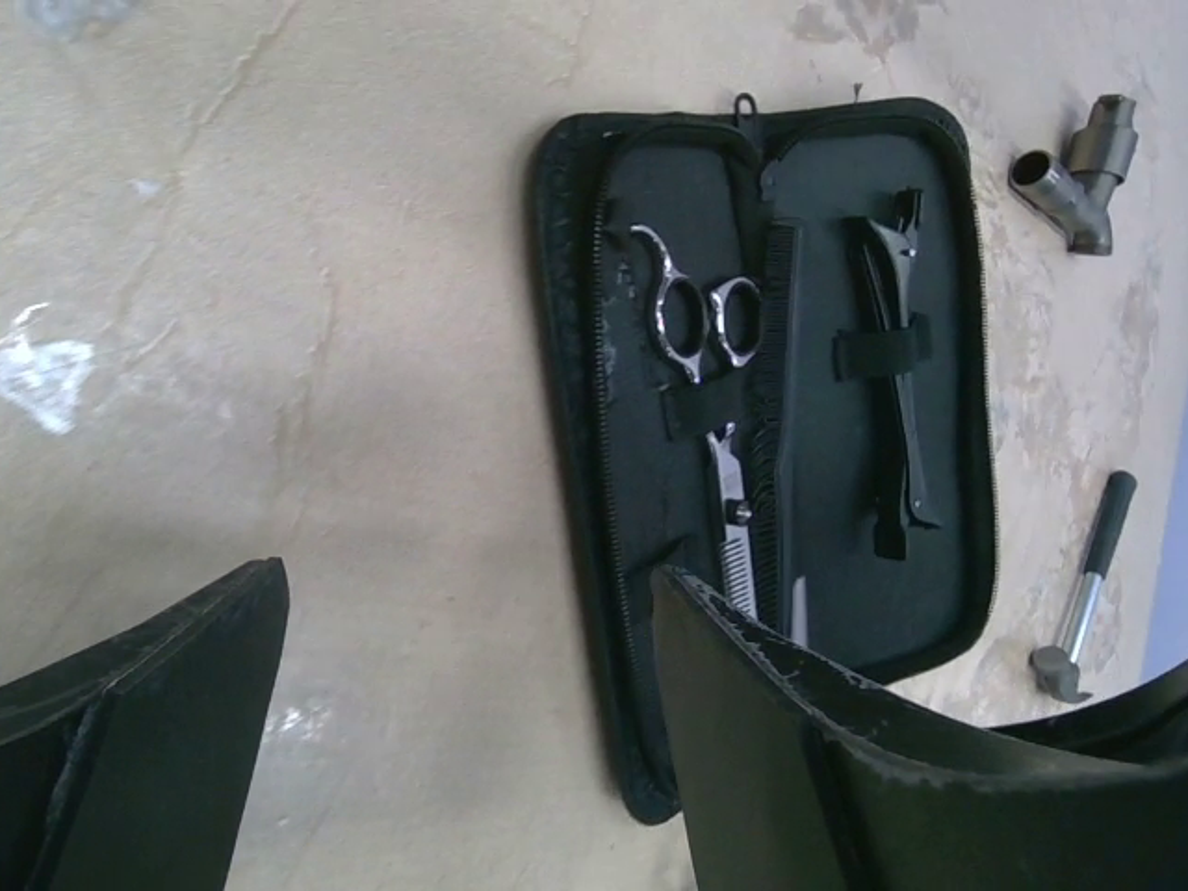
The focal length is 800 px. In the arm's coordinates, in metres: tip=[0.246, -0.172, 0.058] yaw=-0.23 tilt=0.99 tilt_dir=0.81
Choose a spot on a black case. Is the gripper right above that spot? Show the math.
Black case: pixel (743, 180)
Where the gripper would land: (344, 549)
Gap right in the picture ≈ 0.130 m
Gap up in the picture ≈ 0.106 m
Picture right, in the arm's axes = (cos(yaw), sin(yaw)) = (cos(-0.23), sin(-0.23)) = (0.974, -0.228)
Picture up, in the arm's axes = (-sin(yaw), cos(yaw)) = (0.228, 0.974)
Move = gap right × picture right + gap up × picture up = 0.130 × (0.974, -0.228) + 0.106 × (0.228, 0.974) = (0.151, 0.074) m
Goal = tip + move = (0.246, -0.172) + (0.151, 0.074) = (0.397, -0.098) m
Distance to move = √(0.151² + 0.074²) = 0.168 m
Lined up (within 0.02 m)? 0.168 ≥ 0.02, so no
